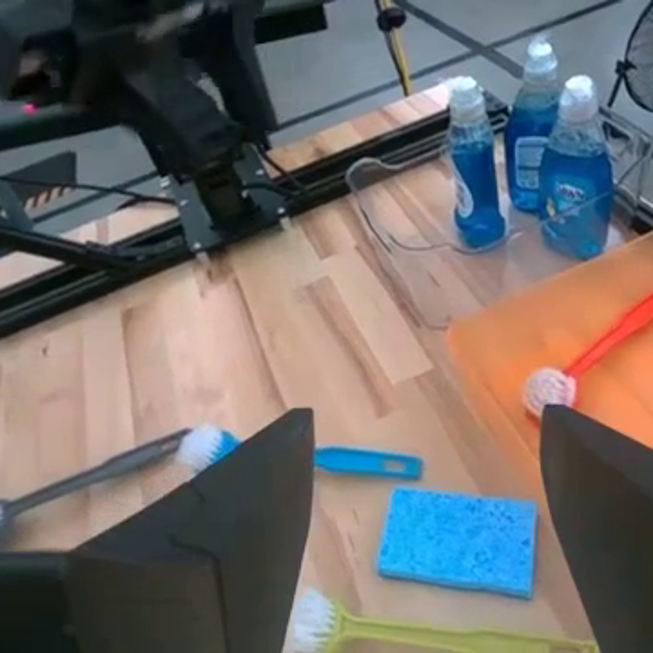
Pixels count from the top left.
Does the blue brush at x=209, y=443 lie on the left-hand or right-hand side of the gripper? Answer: left
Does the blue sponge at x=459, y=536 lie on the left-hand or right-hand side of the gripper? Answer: right
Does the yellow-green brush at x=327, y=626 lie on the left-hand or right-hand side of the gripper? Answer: left
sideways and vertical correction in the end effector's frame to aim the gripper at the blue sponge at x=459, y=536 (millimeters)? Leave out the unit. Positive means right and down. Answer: 47, 217
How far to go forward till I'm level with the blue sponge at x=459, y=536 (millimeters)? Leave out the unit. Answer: 231
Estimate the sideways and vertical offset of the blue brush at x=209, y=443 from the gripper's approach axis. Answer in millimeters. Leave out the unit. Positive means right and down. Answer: -146, 198
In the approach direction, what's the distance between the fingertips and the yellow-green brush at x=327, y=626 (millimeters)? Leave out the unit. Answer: 179
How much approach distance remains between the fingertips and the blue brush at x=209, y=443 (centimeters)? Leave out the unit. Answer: 31.9
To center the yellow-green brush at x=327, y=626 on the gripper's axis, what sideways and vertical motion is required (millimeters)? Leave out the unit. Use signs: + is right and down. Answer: -41, 242
